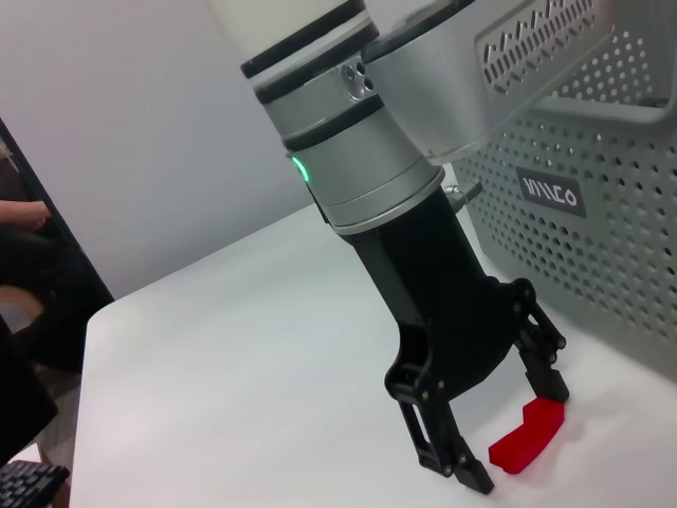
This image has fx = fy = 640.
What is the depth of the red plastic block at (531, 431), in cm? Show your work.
Actual span: about 4.8 cm
Endpoints: (501, 467), (556, 402)
Span in pixels = sqrt((556 - 501)^2 + (467 - 402)^2) = 85 px
Depth = focal length * actual span / span in pixels = 640 * 4.8 / 85 = 36.1 cm
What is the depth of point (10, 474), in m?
0.834
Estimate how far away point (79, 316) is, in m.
2.176
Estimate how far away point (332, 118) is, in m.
0.246
